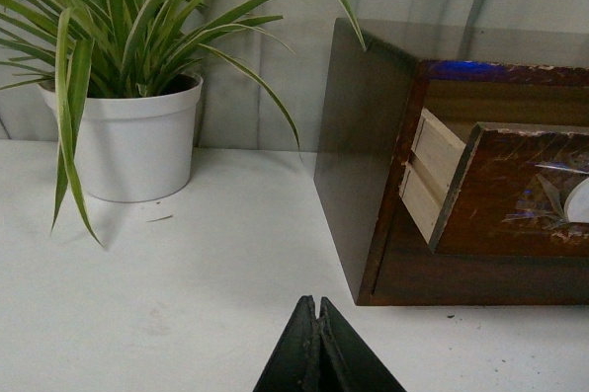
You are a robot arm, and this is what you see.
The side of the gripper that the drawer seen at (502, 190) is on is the right.
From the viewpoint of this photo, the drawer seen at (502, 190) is 20.9 cm away.
